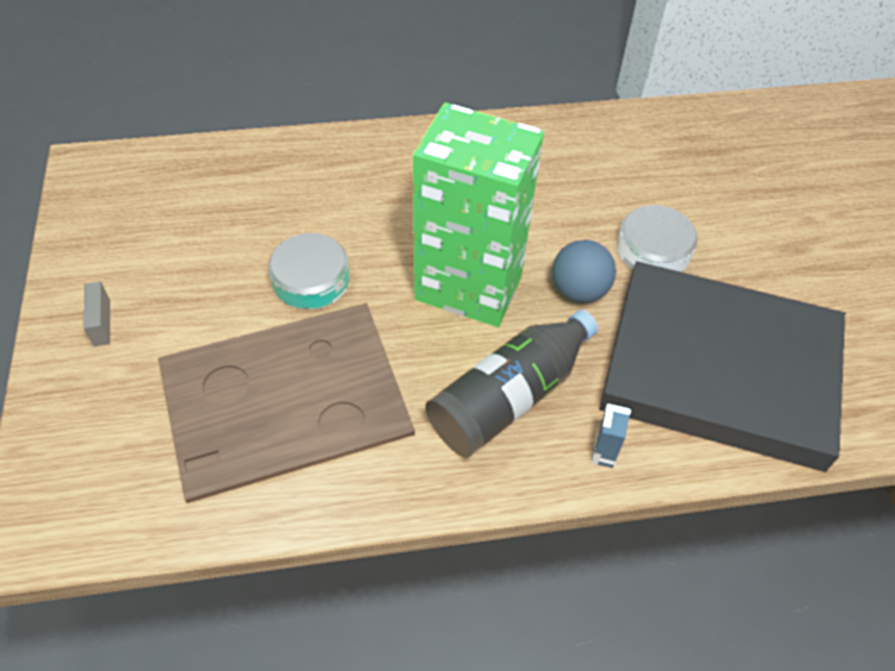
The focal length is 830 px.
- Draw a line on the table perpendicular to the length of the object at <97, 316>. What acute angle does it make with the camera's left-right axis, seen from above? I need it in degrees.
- 15 degrees
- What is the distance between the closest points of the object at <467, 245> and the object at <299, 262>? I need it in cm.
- 7cm
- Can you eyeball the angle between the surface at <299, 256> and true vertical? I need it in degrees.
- 90 degrees
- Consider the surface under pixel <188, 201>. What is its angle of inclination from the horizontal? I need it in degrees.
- 0 degrees
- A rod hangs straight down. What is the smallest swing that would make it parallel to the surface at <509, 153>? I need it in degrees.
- 90 degrees
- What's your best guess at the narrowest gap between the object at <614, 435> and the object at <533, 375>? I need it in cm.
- 5cm
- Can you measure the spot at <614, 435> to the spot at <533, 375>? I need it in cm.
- 9cm
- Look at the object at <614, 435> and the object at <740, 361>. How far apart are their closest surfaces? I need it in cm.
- 3cm
